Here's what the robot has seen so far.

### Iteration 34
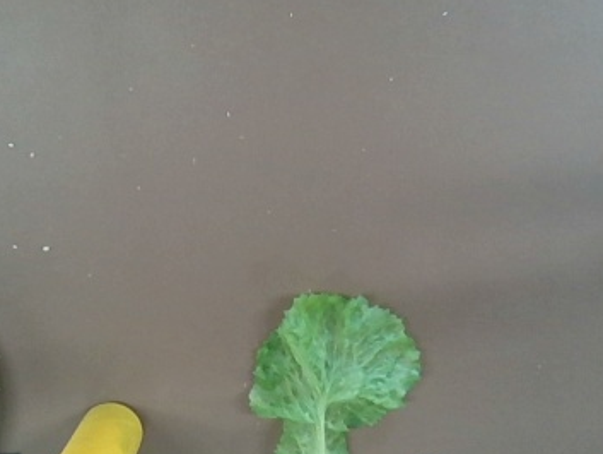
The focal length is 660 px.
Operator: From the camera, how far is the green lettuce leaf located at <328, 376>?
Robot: 18.6 in
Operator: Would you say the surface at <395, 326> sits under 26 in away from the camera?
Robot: yes
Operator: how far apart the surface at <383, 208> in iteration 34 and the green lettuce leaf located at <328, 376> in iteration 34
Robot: 4.9 in

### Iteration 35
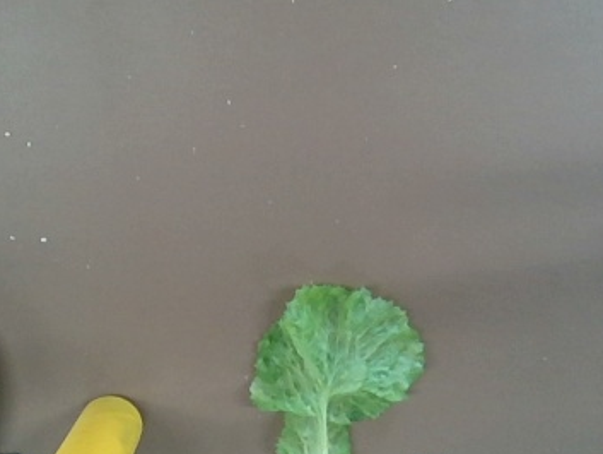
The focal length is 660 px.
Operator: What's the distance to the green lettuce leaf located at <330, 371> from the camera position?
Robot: 18.4 in
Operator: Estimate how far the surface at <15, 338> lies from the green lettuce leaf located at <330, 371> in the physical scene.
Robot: 9.1 in

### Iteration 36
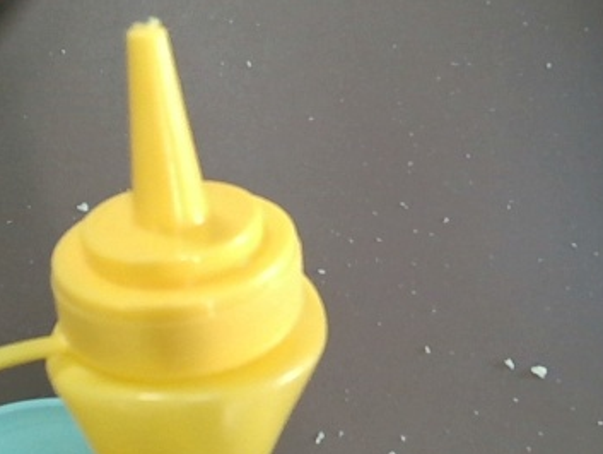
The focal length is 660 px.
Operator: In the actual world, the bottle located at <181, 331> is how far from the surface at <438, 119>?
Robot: 10.8 in
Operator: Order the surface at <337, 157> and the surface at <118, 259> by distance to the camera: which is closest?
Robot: the surface at <118, 259>
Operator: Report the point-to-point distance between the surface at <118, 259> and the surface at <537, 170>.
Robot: 12.0 in

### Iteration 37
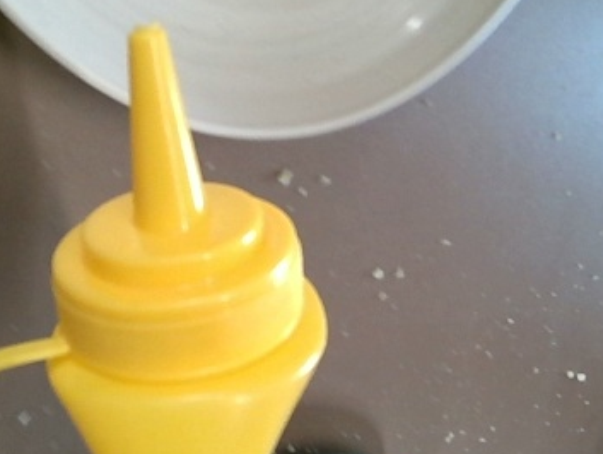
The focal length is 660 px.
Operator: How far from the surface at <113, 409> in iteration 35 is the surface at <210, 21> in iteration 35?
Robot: 10.9 in
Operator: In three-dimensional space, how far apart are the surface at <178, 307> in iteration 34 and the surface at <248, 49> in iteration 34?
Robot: 7.4 in

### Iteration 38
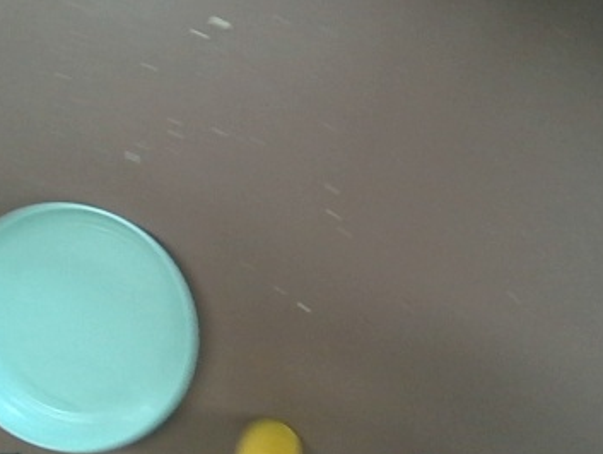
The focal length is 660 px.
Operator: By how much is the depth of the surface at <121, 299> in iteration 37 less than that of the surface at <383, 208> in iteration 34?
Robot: 14.7 in
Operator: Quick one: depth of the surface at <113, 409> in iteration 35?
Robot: 18.4 in
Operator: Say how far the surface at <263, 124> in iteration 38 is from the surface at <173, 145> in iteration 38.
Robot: 2.8 in
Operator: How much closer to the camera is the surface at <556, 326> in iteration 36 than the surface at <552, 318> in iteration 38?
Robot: 6.3 in
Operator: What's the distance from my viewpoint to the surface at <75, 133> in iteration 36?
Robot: 12.3 in
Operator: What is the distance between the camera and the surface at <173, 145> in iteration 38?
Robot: 20.1 in
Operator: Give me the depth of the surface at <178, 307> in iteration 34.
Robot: 18.8 in
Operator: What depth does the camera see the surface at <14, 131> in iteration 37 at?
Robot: 6.9 in
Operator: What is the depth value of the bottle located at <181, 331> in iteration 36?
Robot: 3.9 in
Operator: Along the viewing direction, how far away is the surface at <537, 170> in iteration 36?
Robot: 14.2 in
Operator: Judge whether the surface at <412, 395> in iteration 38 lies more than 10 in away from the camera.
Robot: yes
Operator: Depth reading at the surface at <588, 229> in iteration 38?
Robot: 20.1 in
